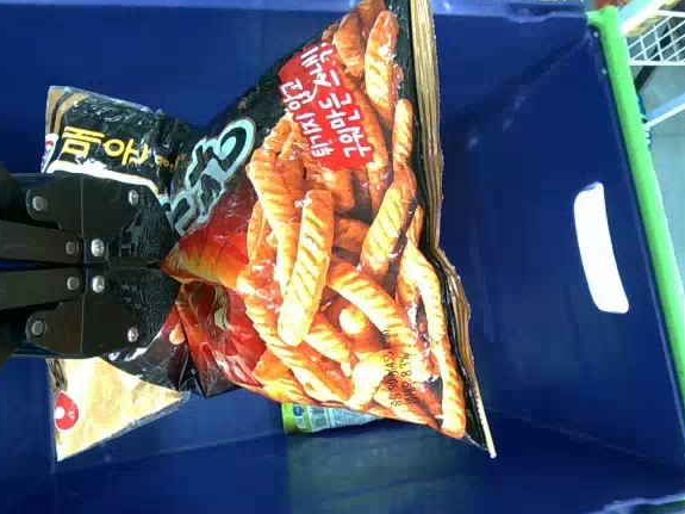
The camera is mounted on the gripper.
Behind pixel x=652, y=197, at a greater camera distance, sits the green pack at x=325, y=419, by 6.8 cm.
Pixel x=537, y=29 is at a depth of 11.0 cm.
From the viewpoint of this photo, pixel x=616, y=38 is 11.1 cm away.
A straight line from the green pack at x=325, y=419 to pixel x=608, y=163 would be 12.4 cm long.
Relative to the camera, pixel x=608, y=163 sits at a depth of 11.4 cm.
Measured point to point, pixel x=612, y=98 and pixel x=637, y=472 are 8.7 cm apart.
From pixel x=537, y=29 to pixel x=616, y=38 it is 1.9 cm.
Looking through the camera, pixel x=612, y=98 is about 11.1 cm away.
